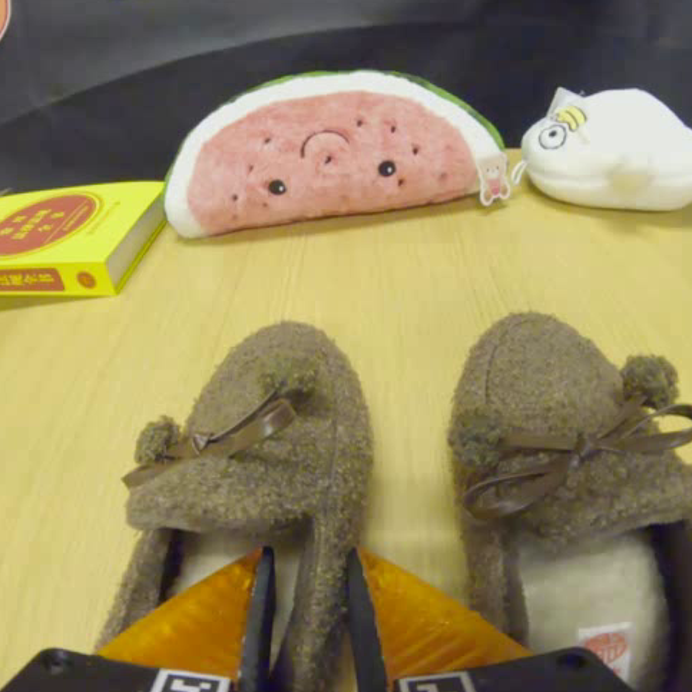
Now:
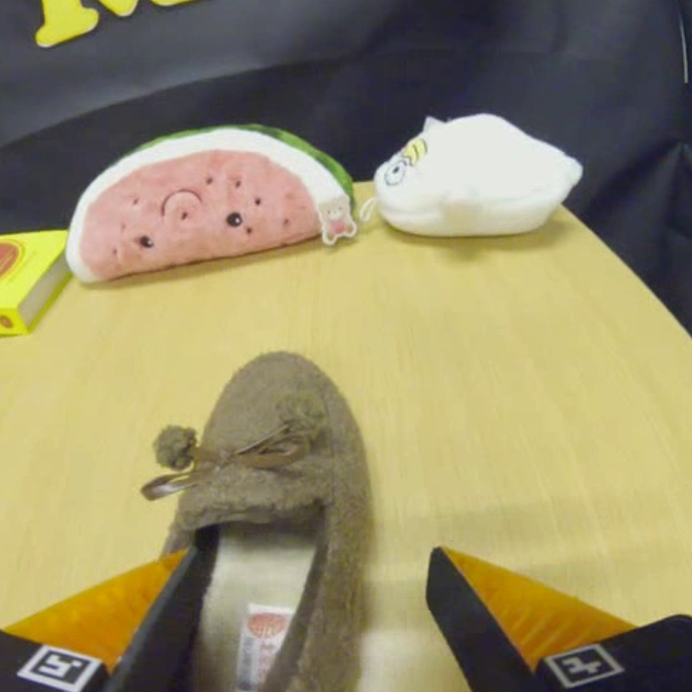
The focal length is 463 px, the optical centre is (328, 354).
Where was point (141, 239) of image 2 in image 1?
[271, 184]
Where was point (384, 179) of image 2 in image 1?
[538, 143]
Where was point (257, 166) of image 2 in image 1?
[411, 112]
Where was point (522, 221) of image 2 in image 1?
[678, 198]
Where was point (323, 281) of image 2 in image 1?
[479, 245]
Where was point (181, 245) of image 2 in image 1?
[320, 194]
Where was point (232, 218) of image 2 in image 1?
[385, 166]
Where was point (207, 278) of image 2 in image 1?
[343, 235]
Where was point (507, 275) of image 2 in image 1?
[667, 251]
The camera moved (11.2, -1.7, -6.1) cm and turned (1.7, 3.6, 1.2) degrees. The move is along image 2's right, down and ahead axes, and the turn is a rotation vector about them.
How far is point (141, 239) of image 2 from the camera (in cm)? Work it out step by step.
Same point in image 1: (271, 184)
Lens distortion: too large to triangulate
Depth ≈ 42.7 cm
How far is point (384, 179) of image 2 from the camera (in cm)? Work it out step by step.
Same point in image 1: (538, 143)
Lens distortion: too large to triangulate
Depth ≈ 43.4 cm
